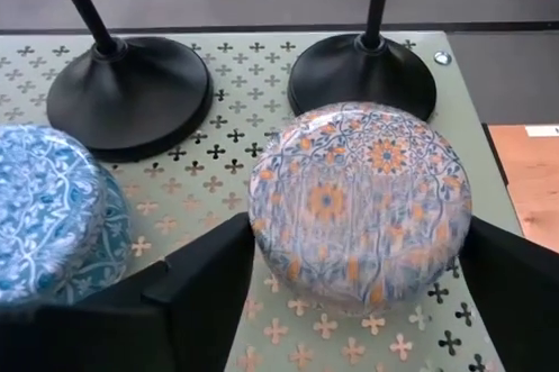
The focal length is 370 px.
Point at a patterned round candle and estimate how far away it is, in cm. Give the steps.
Location: (361, 202)
Endpoints: (272, 140), (442, 270)
Apparent size = √((442 − 272)² + (270 − 140)²) = 214 px
Actual size ≈ 6.1 cm
Depth = focal length × actual size ÷ apparent size = 370 × 6.1 ÷ 214 = 10.5 cm
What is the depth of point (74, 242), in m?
0.093
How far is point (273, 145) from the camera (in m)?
0.111
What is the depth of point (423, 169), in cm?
10.7
